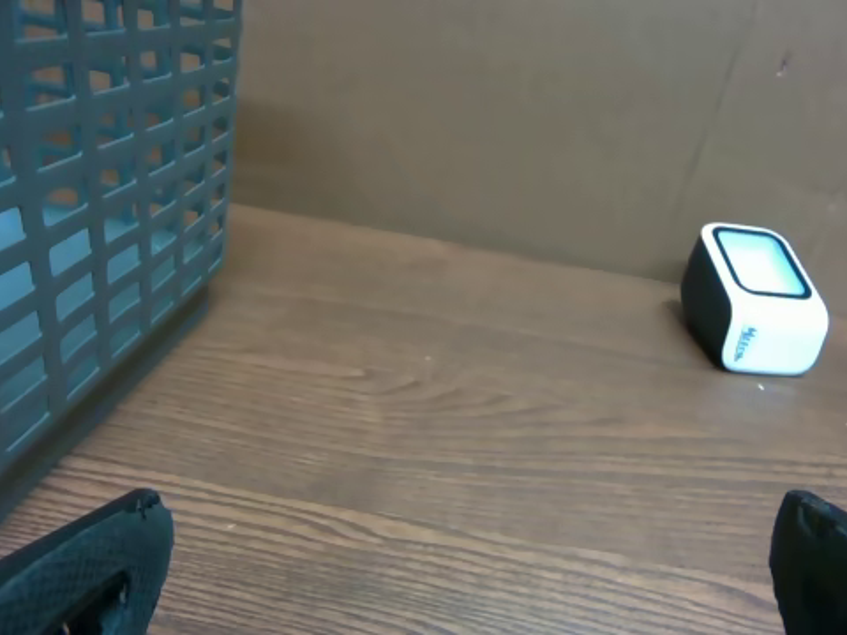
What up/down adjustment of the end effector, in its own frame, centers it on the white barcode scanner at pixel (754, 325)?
13.5 cm down
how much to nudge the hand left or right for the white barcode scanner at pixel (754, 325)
23.3 cm right
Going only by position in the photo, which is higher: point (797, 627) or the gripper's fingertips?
the gripper's fingertips
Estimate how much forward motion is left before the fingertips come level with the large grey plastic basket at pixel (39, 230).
14.4 cm
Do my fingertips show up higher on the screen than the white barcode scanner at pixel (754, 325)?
no
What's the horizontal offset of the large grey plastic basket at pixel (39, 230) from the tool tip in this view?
16.6 cm left
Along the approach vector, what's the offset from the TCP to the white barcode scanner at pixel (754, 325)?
34.0 cm
